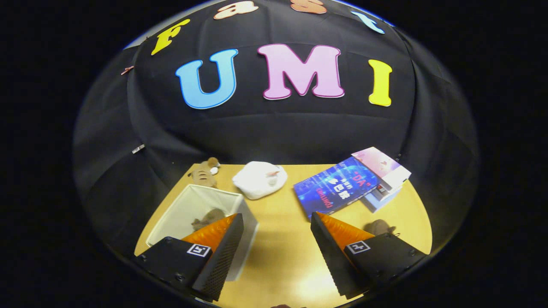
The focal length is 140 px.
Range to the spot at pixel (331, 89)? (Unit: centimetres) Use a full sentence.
Looking through the camera, the spot at pixel (331, 89) is about 51.6 cm away.
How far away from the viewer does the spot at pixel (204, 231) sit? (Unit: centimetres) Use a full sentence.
The range from the camera to the spot at pixel (204, 231) is 9.7 cm.
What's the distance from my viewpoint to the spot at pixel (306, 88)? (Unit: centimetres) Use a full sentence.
The spot at pixel (306, 88) appears at a camera distance of 52.1 cm.
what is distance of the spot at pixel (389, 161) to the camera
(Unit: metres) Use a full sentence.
From where the picture was taken, the spot at pixel (389, 161) is about 0.457 m away.
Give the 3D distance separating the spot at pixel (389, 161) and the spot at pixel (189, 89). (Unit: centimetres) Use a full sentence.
A straight line from the spot at pixel (389, 161) to the spot at pixel (189, 89) would be 99.6 cm long.
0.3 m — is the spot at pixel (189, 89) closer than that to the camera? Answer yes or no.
no
